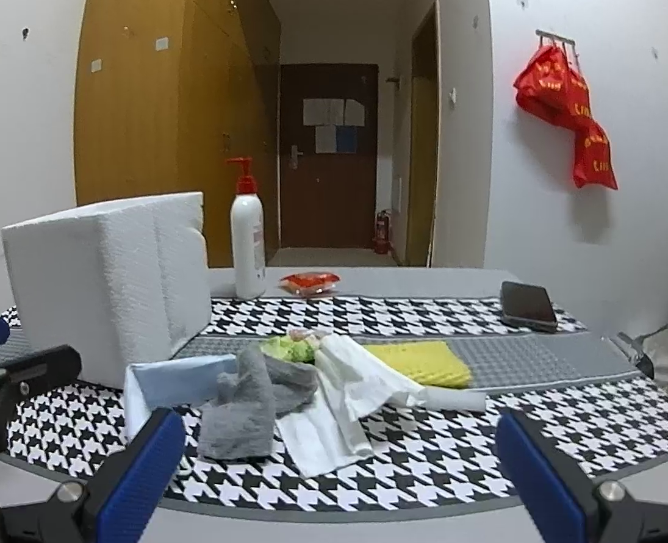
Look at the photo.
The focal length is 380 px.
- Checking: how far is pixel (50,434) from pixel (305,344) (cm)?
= 24.7
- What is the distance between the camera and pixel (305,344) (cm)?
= 33.3
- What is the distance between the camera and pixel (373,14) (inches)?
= 127.4
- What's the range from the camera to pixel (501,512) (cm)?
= 17.4
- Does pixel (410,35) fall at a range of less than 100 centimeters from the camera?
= No.
